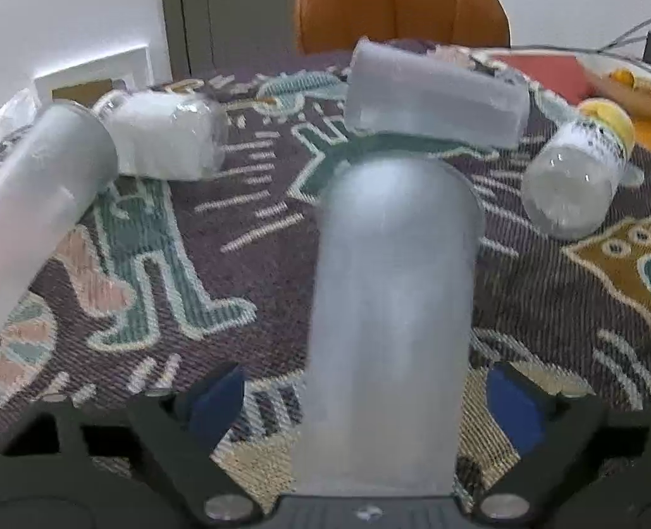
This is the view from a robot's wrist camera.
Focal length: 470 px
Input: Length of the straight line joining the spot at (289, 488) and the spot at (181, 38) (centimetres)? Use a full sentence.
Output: The distance separating the spot at (289, 488) and the spot at (181, 38) is roughly 169.2 centimeters.
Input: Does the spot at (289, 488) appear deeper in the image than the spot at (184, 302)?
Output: No
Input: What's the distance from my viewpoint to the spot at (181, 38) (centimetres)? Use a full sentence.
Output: The spot at (181, 38) has a depth from the camera of 150.9 centimeters.
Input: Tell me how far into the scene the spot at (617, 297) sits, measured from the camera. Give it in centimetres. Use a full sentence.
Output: Along the camera's viewing axis, the spot at (617, 297) is 24.1 centimeters out.
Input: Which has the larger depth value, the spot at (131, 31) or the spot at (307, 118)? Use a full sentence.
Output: From the camera's viewpoint, the farther of the spot at (131, 31) and the spot at (307, 118) is the spot at (131, 31).
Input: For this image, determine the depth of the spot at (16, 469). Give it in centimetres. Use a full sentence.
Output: The camera depth at the spot at (16, 469) is 6.1 centimeters.
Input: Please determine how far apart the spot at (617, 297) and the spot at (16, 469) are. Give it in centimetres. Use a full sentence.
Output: The straight-line distance between the spot at (617, 297) and the spot at (16, 469) is 28.8 centimeters.
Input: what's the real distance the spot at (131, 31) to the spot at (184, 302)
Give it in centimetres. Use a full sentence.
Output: The direct distance between the spot at (131, 31) and the spot at (184, 302) works out to 157.4 centimeters.
